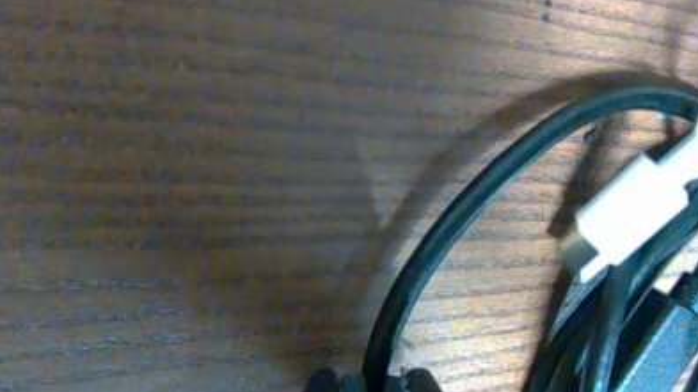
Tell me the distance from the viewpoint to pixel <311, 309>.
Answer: 0.095 metres
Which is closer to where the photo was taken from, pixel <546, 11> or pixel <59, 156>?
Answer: pixel <59, 156>
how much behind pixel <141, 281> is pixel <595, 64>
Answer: 0.021 metres
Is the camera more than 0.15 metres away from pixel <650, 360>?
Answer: nope
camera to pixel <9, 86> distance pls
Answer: 0.070 metres
